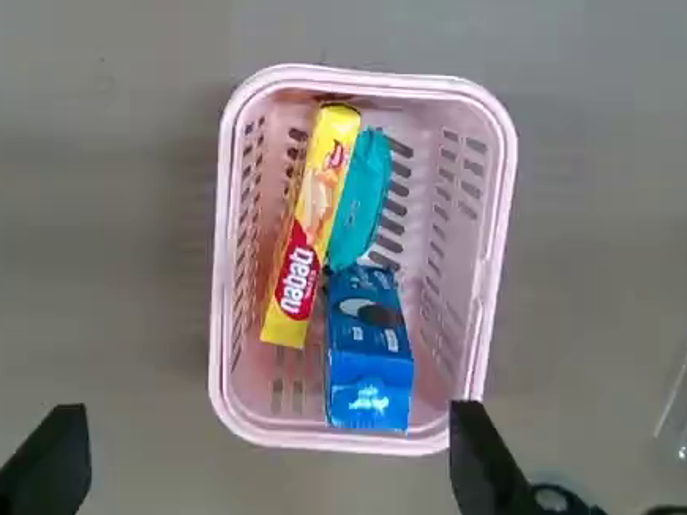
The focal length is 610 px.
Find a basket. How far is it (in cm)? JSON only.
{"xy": [356, 81], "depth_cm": 39.8}
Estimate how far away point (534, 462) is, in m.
0.62
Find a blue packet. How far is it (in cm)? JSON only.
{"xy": [365, 364], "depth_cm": 41.2}
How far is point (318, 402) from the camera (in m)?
0.49
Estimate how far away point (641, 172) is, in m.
0.56
